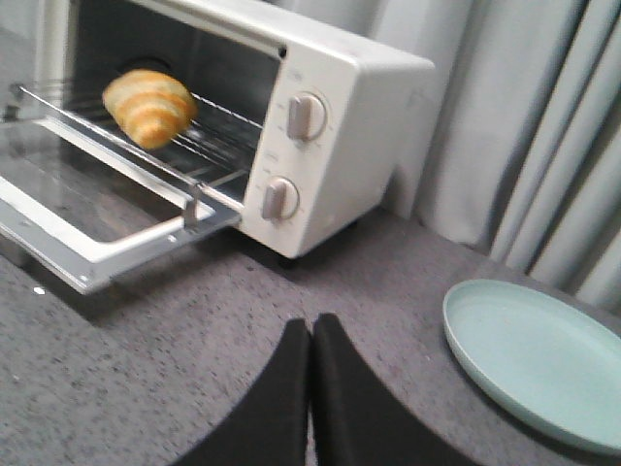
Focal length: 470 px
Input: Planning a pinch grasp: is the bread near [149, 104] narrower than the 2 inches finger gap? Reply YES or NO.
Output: NO
